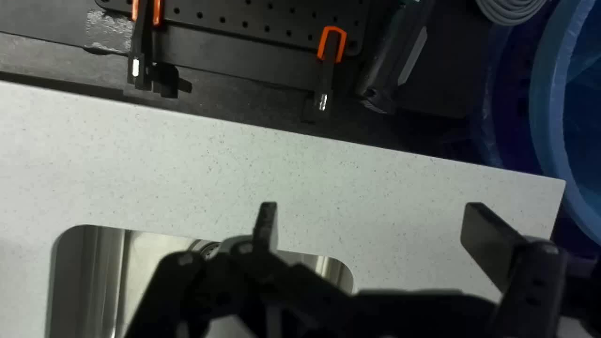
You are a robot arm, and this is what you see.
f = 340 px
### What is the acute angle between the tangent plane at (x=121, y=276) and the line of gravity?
63 degrees

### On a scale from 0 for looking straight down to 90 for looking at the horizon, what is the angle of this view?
10 degrees

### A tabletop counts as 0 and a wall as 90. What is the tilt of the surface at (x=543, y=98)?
90 degrees

